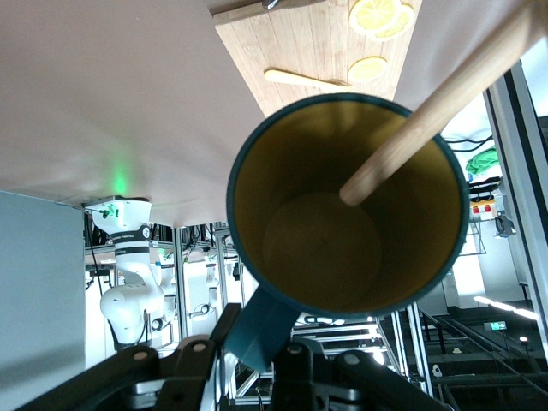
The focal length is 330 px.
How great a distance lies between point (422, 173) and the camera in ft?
0.417

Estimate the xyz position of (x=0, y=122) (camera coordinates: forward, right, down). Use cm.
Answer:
(55.4, -46.5, -14.5)

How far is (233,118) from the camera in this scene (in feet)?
2.104

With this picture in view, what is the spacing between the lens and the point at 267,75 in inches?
18.96

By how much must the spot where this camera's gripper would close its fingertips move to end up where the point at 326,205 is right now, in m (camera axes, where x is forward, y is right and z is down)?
(0.016, 0.037, -0.064)

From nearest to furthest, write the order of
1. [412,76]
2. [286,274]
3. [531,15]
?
[531,15], [286,274], [412,76]

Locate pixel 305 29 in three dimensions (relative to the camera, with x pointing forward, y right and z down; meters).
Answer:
(0.402, 0.035, -0.219)

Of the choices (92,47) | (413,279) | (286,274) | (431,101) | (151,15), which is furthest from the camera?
(92,47)

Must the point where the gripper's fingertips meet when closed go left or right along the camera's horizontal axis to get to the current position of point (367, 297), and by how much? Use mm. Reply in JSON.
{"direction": "right", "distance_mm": 49}

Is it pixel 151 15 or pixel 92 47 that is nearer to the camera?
pixel 151 15

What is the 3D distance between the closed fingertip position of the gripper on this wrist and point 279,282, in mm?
28

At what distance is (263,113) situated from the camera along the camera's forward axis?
0.636 meters

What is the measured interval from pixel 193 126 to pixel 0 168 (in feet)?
1.539

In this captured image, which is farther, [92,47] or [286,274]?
[92,47]

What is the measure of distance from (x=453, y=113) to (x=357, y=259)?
93mm

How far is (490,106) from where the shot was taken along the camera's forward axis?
47.7 centimetres

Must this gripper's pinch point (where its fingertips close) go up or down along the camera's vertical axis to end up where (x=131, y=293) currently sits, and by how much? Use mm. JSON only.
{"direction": "down", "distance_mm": 208}

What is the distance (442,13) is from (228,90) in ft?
1.051

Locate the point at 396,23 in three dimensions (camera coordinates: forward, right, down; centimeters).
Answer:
(40.1, 14.7, -22.6)

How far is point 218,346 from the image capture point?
0.123 metres

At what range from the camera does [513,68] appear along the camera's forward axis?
1.507 ft

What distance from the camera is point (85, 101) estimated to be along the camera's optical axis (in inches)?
20.56

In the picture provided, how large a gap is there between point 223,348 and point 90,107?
0.550m

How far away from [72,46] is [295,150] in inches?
16.10

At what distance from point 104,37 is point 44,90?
16.3 centimetres

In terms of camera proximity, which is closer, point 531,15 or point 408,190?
point 531,15

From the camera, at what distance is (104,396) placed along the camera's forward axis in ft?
0.306
